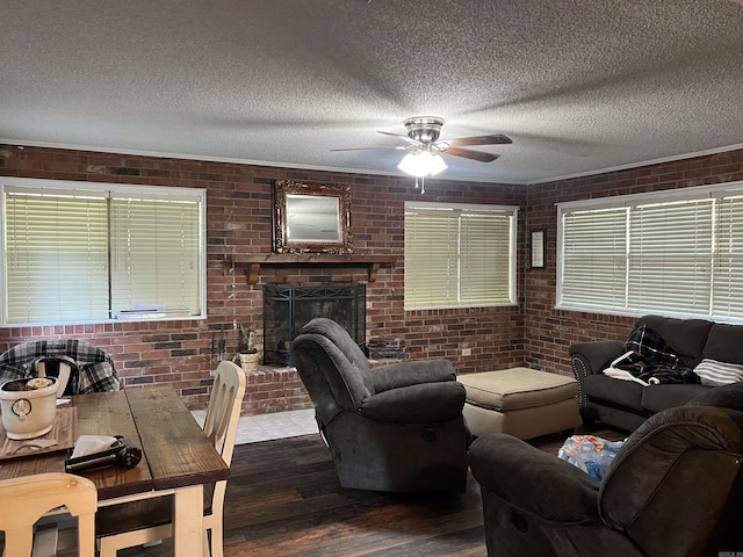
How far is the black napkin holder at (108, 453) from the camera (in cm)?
161.9
